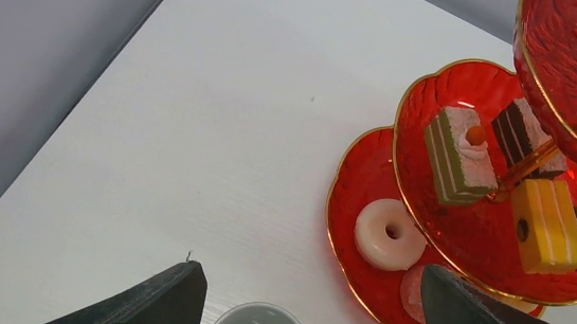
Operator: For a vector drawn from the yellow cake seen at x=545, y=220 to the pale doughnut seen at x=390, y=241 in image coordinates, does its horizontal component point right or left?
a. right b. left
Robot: b
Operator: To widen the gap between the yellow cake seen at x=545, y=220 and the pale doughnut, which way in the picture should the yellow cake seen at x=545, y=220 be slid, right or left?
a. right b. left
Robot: a
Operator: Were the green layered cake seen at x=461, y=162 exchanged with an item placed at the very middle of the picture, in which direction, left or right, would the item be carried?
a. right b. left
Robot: a
